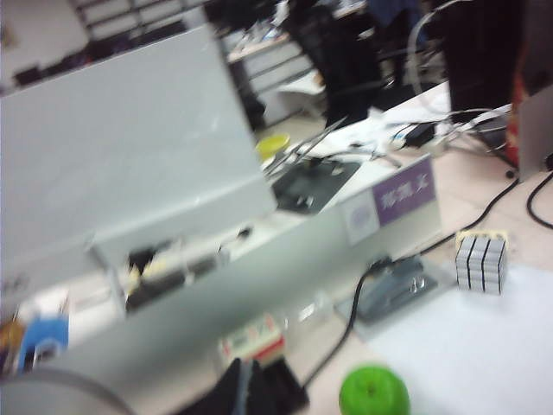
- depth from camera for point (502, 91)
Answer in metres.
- 0.877 metres
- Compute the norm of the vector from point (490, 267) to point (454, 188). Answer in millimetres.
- 314 millimetres
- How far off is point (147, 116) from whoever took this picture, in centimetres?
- 58.0 centimetres
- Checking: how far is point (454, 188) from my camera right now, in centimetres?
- 82.7 centimetres
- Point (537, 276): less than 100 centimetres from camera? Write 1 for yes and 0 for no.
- 1
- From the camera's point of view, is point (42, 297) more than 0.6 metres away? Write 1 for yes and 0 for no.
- 1
